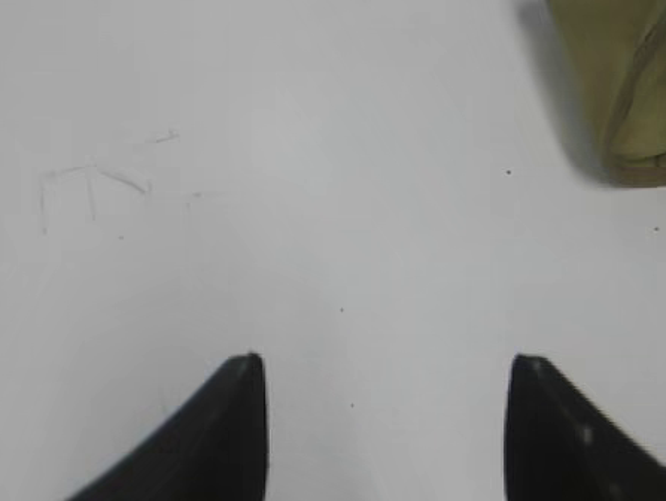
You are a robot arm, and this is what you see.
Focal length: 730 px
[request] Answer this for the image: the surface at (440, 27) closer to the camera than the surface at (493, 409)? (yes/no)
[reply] No.
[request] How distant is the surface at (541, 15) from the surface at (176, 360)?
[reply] roughly 303mm
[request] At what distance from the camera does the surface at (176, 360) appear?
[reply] 360mm.
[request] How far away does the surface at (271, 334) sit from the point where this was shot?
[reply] Approximately 365mm.
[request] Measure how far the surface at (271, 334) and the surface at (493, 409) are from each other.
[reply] The distance is about 112mm.
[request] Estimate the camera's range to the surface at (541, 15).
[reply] Its depth is about 454mm.
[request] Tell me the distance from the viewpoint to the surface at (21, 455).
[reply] Roughly 343mm.
